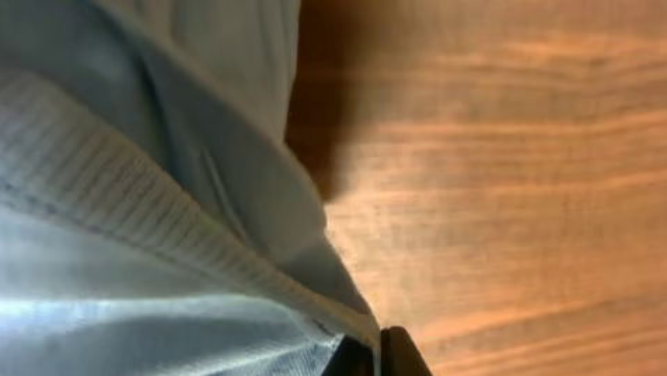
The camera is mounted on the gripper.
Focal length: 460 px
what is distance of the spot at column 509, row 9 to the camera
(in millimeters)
113
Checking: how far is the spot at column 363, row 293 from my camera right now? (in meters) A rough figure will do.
0.16
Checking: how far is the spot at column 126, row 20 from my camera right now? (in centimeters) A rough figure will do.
11
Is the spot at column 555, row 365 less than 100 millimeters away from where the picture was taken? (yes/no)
No.
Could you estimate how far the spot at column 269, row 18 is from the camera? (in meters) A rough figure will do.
0.11
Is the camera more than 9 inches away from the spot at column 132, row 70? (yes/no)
No.
